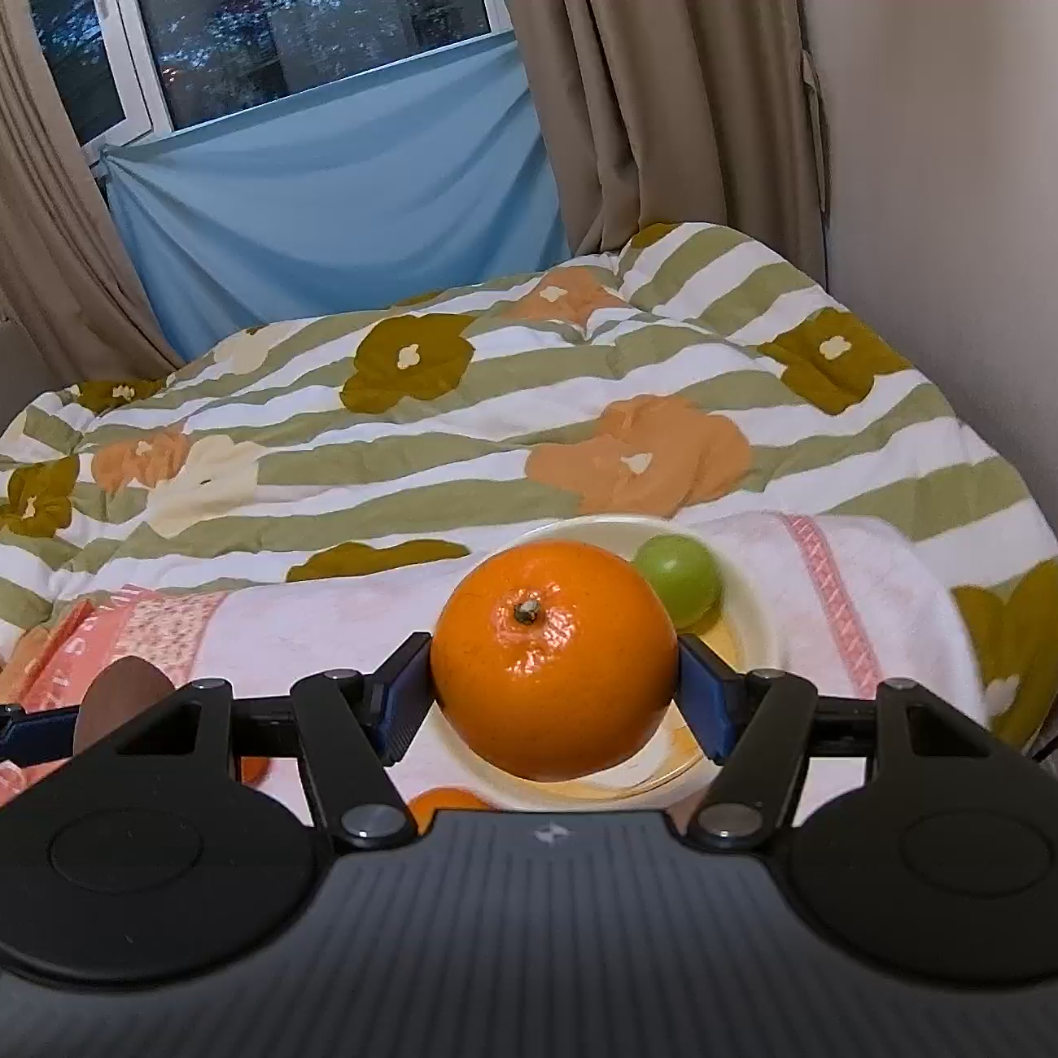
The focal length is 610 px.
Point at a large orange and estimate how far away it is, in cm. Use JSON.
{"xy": [551, 644], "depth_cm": 11.3}
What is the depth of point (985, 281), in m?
0.747
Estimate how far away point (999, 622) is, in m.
0.477
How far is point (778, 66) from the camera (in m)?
0.982
